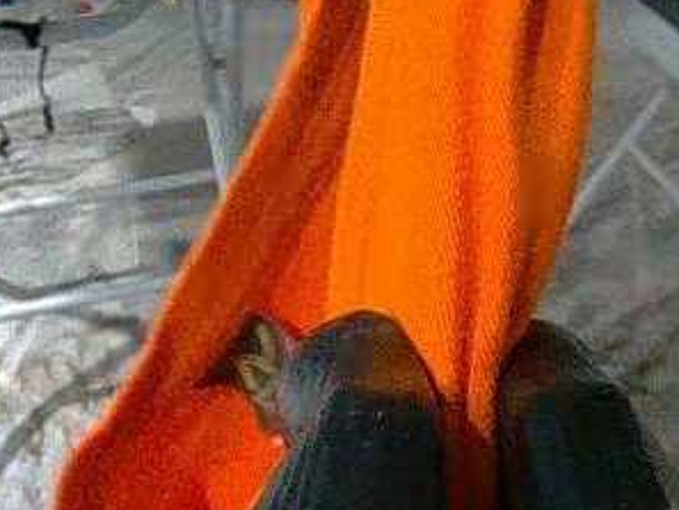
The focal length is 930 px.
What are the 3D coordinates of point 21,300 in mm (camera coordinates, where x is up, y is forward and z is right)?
(-62, 1238, -419)

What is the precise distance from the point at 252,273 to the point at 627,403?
0.09 m

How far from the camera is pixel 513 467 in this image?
71 mm

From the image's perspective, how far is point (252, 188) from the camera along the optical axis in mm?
147

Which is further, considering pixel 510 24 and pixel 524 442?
pixel 510 24

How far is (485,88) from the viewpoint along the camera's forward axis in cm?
9.6

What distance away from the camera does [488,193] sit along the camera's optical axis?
0.295ft

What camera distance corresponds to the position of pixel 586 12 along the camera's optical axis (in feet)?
0.32

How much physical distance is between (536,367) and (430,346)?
0.01 meters

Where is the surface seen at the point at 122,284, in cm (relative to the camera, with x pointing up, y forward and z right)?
(-3.8, 114.7, -26.6)

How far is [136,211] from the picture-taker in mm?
1393

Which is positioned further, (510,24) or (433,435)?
(510,24)

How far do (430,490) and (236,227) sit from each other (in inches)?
3.56

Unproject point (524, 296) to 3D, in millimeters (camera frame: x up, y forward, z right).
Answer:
(-4, 88, 18)

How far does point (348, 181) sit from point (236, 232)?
0.104 ft

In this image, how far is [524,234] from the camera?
0.291ft

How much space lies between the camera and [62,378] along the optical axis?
1.13 metres

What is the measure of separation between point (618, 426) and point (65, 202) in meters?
1.33

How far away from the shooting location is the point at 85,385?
1118 millimetres

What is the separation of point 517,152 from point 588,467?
36 millimetres
